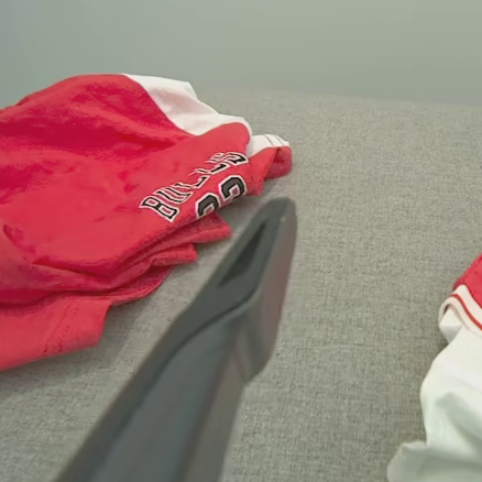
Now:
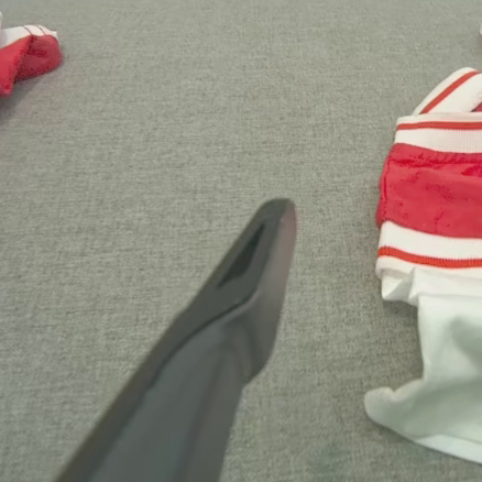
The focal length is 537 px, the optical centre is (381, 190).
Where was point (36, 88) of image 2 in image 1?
[274, 189]
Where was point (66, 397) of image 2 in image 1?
[321, 465]
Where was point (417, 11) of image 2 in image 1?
out of view
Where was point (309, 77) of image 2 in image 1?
out of view
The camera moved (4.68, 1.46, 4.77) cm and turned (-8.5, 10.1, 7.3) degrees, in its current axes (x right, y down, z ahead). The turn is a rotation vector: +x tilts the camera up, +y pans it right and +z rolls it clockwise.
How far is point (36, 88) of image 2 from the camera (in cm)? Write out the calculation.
Match in image 1: (274, 189)
Lens distortion: too large to triangulate
Depth ~ 26.5 cm
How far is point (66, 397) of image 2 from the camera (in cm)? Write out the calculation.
Match in image 1: (321, 465)
Lens distortion: too large to triangulate
Depth ~ 15.5 cm
